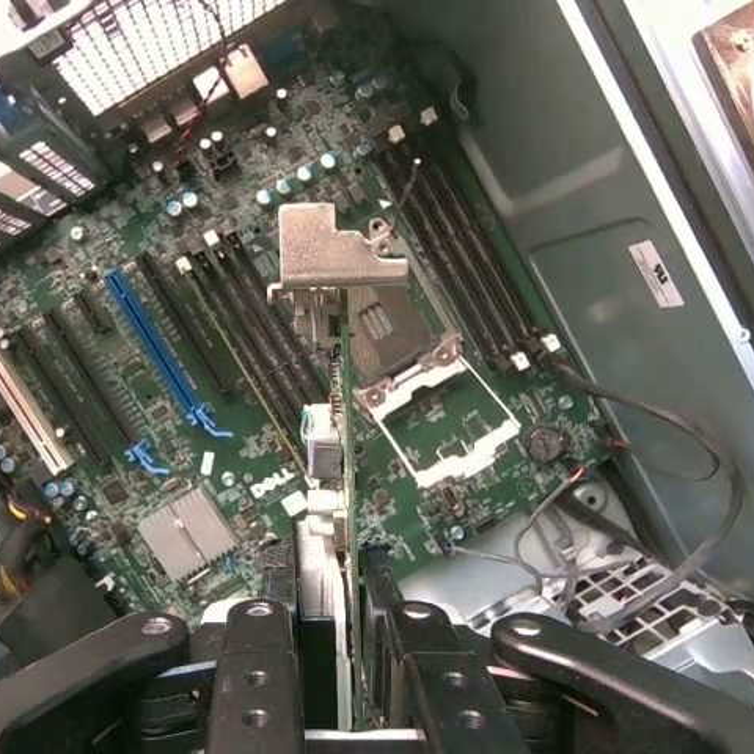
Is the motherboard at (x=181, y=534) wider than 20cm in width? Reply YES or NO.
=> YES
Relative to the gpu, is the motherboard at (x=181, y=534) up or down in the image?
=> down
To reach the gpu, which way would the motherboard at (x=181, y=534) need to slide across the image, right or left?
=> right
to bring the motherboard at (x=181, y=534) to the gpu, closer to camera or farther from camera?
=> closer
